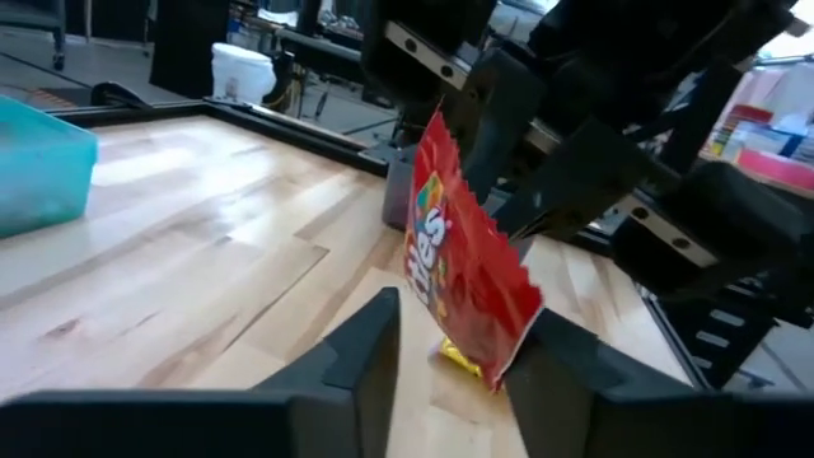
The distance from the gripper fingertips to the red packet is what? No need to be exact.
19 mm.
